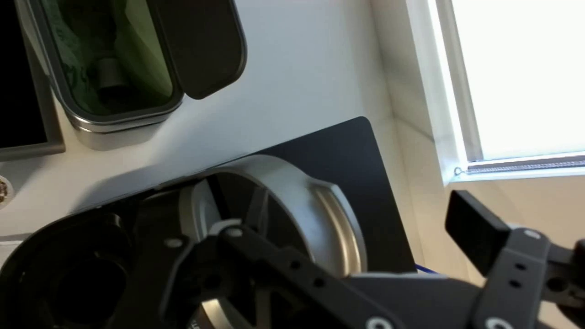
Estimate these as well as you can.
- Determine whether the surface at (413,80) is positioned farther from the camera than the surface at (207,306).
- Yes
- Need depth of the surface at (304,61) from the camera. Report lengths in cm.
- About 75.1 cm
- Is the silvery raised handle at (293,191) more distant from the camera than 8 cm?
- Yes
